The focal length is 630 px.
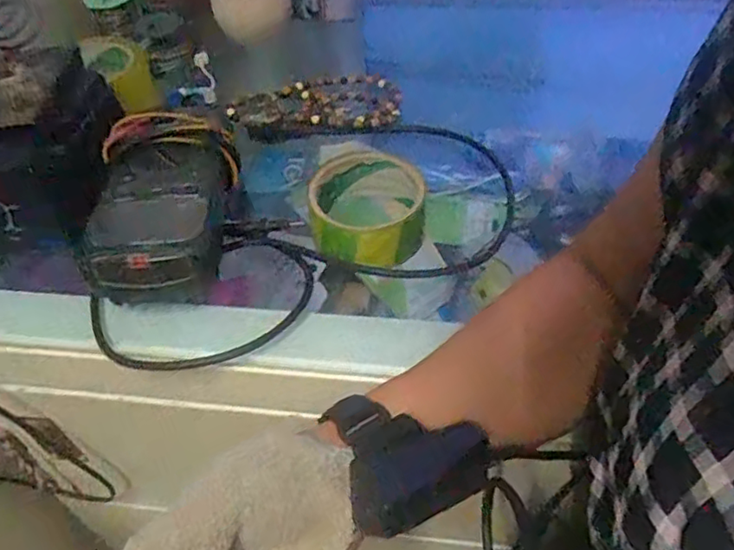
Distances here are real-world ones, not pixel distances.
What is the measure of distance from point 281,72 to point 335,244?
37.1 cm

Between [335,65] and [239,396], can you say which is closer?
[239,396]

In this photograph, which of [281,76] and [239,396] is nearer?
[239,396]

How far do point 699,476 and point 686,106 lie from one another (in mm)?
159

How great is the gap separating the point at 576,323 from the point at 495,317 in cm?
4.5

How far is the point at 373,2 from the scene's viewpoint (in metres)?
0.771

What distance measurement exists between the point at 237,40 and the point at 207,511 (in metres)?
0.553

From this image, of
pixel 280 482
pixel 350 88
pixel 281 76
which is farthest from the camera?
pixel 281 76

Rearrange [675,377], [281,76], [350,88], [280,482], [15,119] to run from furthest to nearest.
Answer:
[281,76]
[350,88]
[15,119]
[280,482]
[675,377]

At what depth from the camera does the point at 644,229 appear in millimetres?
354

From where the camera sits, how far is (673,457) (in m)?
0.209

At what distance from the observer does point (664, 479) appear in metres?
0.212

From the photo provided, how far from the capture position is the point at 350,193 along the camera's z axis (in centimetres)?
49.6

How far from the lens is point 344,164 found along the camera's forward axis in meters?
0.483

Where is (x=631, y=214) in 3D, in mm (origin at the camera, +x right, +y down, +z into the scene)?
(152, -35, 361)

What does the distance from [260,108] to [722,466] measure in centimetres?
47.4

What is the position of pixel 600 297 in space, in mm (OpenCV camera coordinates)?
(134, 13, 359)

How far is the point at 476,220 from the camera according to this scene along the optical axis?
868 millimetres

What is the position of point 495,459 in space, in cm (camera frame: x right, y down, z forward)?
(6.6, 9.5, 32.1)

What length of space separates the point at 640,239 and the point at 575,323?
0.198ft

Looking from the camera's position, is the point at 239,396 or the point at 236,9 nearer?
the point at 239,396

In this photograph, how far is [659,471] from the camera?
0.704 feet

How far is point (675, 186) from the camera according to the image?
26.7 centimetres
